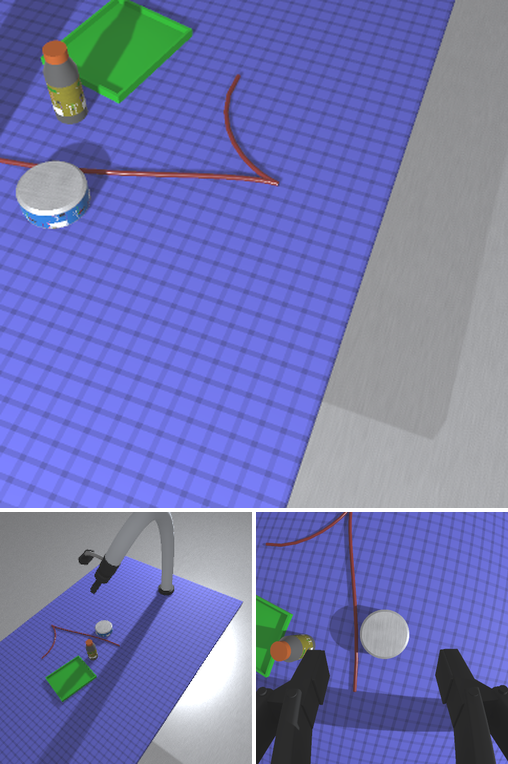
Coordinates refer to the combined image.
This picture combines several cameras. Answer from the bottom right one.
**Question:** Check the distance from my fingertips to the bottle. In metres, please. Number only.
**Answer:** 0.236

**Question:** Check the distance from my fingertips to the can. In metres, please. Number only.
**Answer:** 0.247

